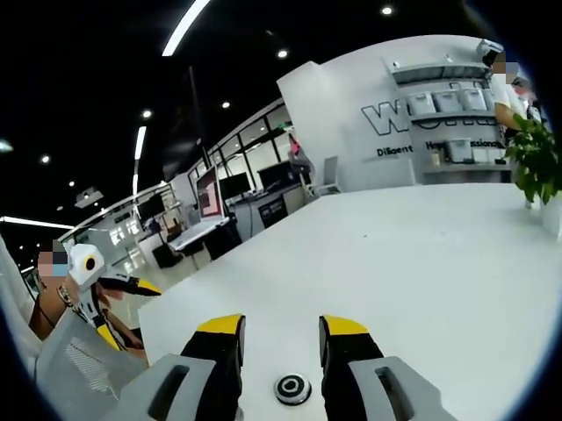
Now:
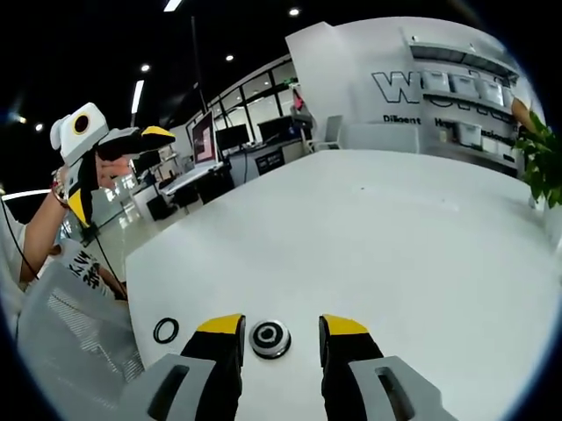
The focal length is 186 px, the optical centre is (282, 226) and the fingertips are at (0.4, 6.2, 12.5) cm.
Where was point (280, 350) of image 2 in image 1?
[302, 398]
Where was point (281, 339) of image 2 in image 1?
[303, 389]
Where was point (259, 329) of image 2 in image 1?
[283, 381]
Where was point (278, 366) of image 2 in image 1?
[300, 410]
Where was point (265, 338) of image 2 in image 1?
[288, 388]
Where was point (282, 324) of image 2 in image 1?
[303, 377]
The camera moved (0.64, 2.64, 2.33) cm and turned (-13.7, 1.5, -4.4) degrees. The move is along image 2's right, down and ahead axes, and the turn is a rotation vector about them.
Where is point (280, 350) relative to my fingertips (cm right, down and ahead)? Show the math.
Match in image 1: (302, 398)
Lens distortion: too large to triangulate
Depth ≈ 15.0 cm
Right of the camera ≈ -0.3 cm
Down from the camera ≈ 12.0 cm
Offset = (right, down, depth) - fingertips = (-0.3, 12.0, 15.0) - (0.4, 6.2, 12.5) = (-0.7, 5.8, 2.5) cm
Is that point where the fingertips would close? no
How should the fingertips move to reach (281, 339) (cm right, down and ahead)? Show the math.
Match in image 1: (303, 389)
Lens distortion: too large to triangulate
Depth ≈ 15.6 cm
Right of the camera ≈ -0.1 cm
Down from the camera ≈ 11.0 cm
Offset = (right, down, depth) - fingertips = (-0.1, 11.0, 15.6) - (0.4, 6.2, 12.5) = (-0.5, 4.8, 3.1) cm
Is that point where the fingertips would close? no
